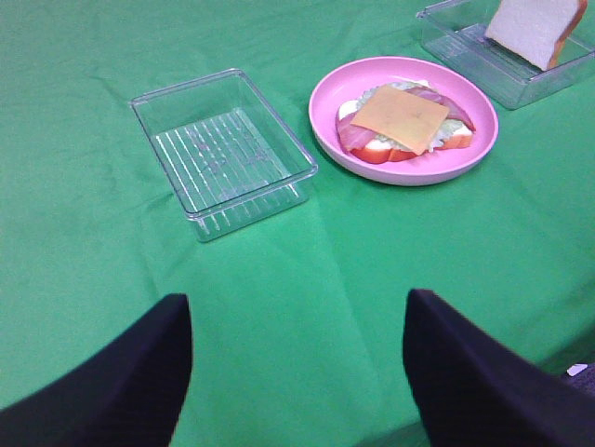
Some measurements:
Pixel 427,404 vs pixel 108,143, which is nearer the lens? pixel 427,404
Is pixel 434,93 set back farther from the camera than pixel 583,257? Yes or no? Yes.
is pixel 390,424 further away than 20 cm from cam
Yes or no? Yes.
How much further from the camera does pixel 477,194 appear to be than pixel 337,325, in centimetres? 10
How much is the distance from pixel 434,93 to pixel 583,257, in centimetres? 24
